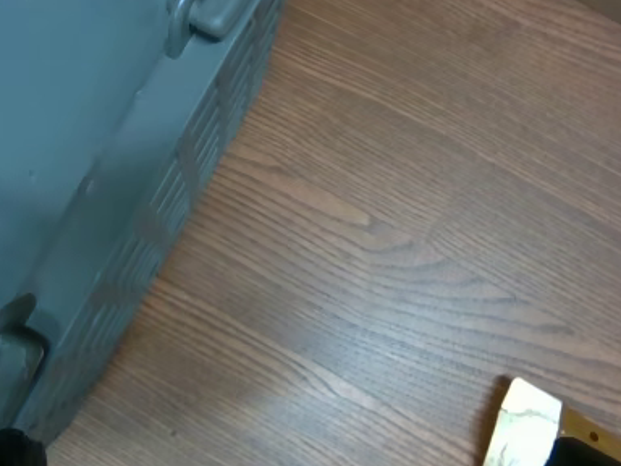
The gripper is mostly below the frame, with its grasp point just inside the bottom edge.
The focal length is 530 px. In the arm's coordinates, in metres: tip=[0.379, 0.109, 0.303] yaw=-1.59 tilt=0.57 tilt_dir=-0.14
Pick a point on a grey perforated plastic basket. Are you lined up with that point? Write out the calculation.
Grey perforated plastic basket: pixel (5, 117)
Where the gripper would land: (255, 361)
Gap right in the image ≈ -0.191 m
Gap up in the image ≈ 0.181 m
Image right, in the arm's axes = (cos(yaw), sin(yaw)) = (cos(-1.59), sin(-1.59)) = (-0.019, -1.000)
Image up, in the arm's axes = (-sin(yaw), cos(yaw)) = (1.000, -0.019)
Move = gap right × image right + gap up × image up = -0.191 × (-0.019, -1.000) + 0.181 × (1.000, -0.019) = (0.185, 0.188) m
New position = tip + move = (0.379, 0.109) + (0.185, 0.188) = (0.564, 0.297) m
Length of the move = √(0.185² + 0.188²) = 0.264 m
Lined up (within 0.02 m)? 0.264 ≥ 0.02, so no
